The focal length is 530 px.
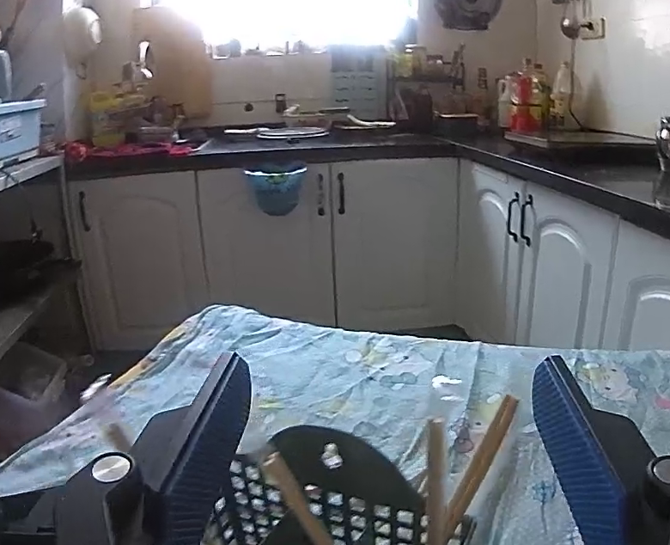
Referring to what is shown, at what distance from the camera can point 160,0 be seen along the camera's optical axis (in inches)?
74.98

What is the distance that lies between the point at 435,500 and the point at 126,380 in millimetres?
524

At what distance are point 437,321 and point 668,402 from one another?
1315 mm

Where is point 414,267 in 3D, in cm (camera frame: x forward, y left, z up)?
(173.8, -26.2, 1.5)

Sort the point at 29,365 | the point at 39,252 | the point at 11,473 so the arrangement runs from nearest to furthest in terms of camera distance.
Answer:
the point at 11,473 < the point at 29,365 < the point at 39,252

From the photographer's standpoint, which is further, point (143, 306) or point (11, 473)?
point (143, 306)

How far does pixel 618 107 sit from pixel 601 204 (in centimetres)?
93.2

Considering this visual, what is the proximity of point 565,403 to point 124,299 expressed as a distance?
1.731m

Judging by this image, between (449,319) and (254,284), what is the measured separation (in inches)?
27.00

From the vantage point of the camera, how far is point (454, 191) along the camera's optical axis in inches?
65.57

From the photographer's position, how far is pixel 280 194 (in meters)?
1.514

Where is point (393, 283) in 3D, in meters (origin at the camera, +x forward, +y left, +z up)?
(1.747, -0.194, -0.036)

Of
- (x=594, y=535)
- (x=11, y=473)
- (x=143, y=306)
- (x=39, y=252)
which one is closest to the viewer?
(x=594, y=535)

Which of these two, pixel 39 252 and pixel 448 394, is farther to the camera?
pixel 39 252

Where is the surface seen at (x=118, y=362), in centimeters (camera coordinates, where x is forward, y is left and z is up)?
(164.6, 72.4, -30.5)

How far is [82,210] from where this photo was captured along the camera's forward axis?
5.056 feet

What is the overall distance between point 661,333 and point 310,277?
1.135 metres

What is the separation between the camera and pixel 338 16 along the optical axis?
2.008 metres

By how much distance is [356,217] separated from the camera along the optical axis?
64.99 inches

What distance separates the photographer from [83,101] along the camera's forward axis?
186.9 centimetres

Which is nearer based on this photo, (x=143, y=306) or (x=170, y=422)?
(x=170, y=422)

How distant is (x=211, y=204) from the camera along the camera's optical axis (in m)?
1.582

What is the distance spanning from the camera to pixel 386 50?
2.008m
